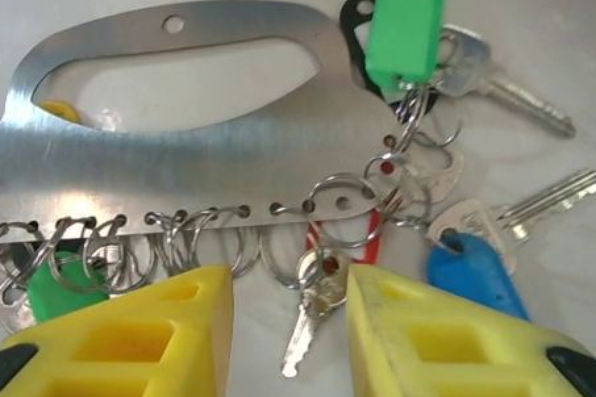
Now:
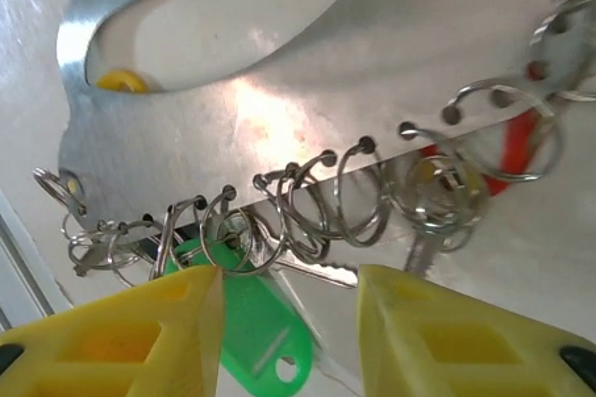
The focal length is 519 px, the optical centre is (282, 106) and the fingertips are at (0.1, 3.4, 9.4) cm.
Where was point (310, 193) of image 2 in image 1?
[184, 238]
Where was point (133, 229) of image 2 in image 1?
[15, 229]
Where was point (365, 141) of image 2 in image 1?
[243, 208]
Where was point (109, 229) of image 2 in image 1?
out of view
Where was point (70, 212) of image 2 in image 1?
out of view
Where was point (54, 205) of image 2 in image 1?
out of view
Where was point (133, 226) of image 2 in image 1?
[17, 226]
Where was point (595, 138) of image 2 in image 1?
[396, 249]
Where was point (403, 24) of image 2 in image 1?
[296, 138]
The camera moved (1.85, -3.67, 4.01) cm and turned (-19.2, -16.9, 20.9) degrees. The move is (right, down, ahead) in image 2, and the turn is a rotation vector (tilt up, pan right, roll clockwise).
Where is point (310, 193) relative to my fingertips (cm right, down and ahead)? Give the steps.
Match in image 1: (184, 238)
Lens distortion: small
With the camera's turn undone = (184, 238) rotated by (19.2, 16.9, -20.9) degrees = (358, 61)
Disparity in y = 61 - 193 = -132 px
Pixels from centre = 61 - 106 = -45 px
Depth = (focal length · move down - pixels from centre · move ahead) / disparity = (519 · (-3.67) - (-45) · 4.01) / (-132) = (-1904.73 - (-180.45)) / (-132) = -1724.28 / (-132) = 13.1 cm
Right of the camera = (x - centre x) · depth / focal length = (310 - 282) · 13.1 / 519 = 0.7 cm
Down from the camera = (y - centre y) · depth / focal length = (193 - 106) · 13.1 / 519 = 2.2 cm
Offset = (right, down, depth) - fingertips = (0.7, 2.2, 13.1) - (0.1, 3.4, 9.4) = (0.6, -1.2, 3.7) cm
Is that point where the fingertips would close? no
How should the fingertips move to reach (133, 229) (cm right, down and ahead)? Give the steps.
Match in image 1: (15, 229)
Lens distortion: small
With the camera's turn undone = (15, 229) rotated by (19.2, 16.9, -20.9) degrees = (215, 102)
Disparity in y = 102 - 229 = -127 px
Pixels from centre = 102 - 106 = -4 px
Depth = (focal length · move down - pixels from centre · move ahead) / disparity = (519 · (-3.67) - (-4) · 4.01) / (-127) = (-1904.73 - (-16.04)) / (-127) = -1888.69 / (-127) = 14.9 cm
Right of the camera = (x - centre x) · depth / focal length = (133 - 282) · 14.9 / 519 = -4.3 cm
Down from the camera = (y - centre y) · depth / focal length = (229 - 106) · 14.9 / 519 = 3.5 cm
Offset = (right, down, depth) - fingertips = (-4.3, 3.5, 14.9) - (0.1, 3.4, 9.4) = (-4.4, 0.1, 5.5) cm
Is that point where the fingertips would close? no
